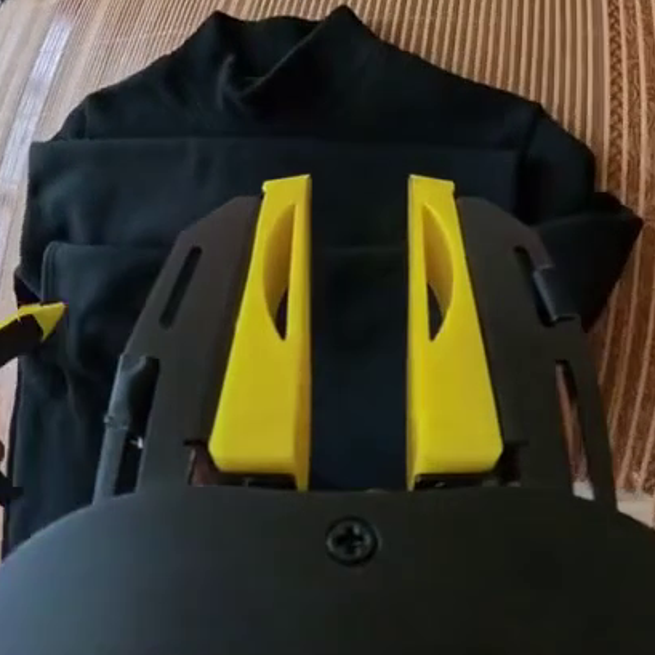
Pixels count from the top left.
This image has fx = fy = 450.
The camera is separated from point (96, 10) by 500 mm.
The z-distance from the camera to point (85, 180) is 429 mm.
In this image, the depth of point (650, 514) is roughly 279 mm.
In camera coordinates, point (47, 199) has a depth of 452 mm.
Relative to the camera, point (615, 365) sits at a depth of 287 mm.
